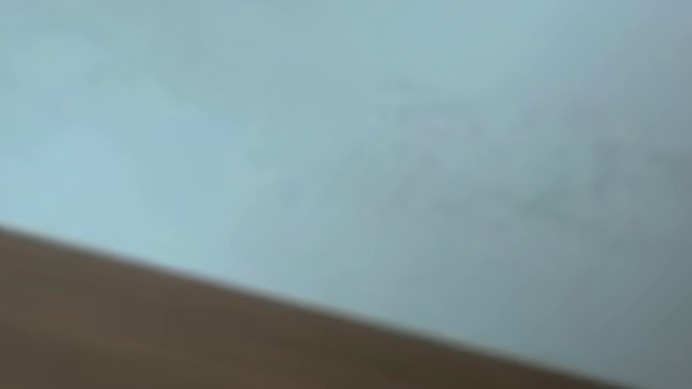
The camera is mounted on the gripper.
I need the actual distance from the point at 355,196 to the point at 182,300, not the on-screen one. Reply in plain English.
The point at 355,196 and the point at 182,300 are 16.8 centimeters apart.

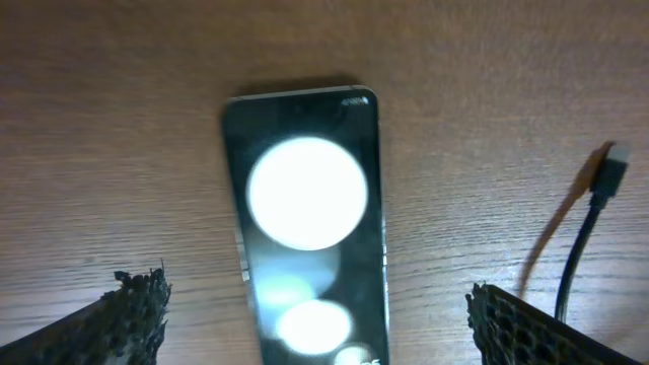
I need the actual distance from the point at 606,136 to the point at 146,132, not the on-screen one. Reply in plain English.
The point at 606,136 and the point at 146,132 are 22.5 centimeters apart.

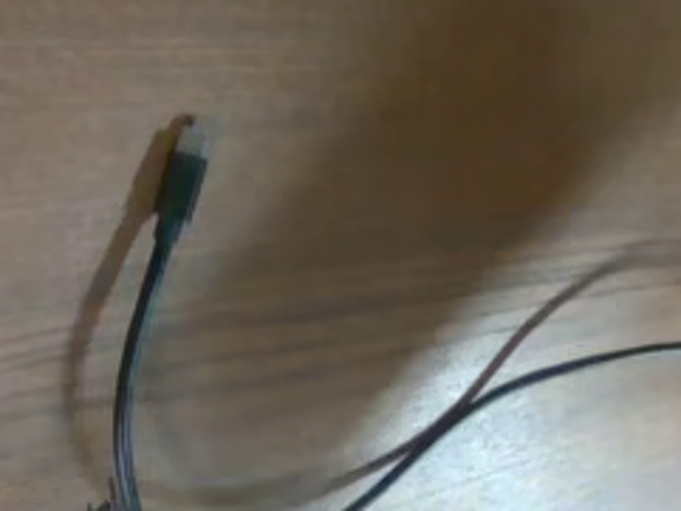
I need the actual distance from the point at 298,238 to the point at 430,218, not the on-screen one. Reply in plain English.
The point at 298,238 and the point at 430,218 are 5.1 centimeters apart.

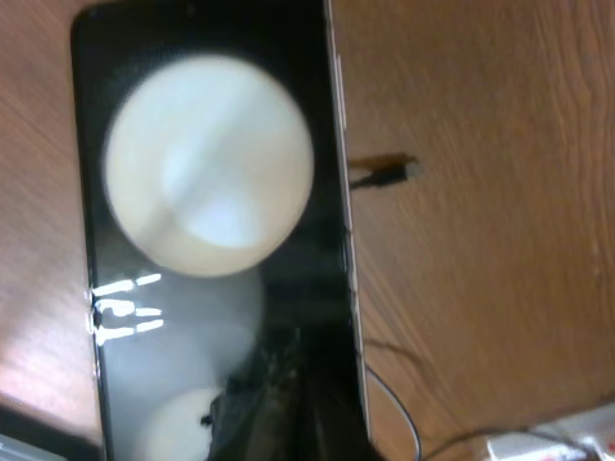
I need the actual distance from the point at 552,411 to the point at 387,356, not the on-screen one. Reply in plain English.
The point at 552,411 and the point at 387,356 are 22.8 centimeters apart.

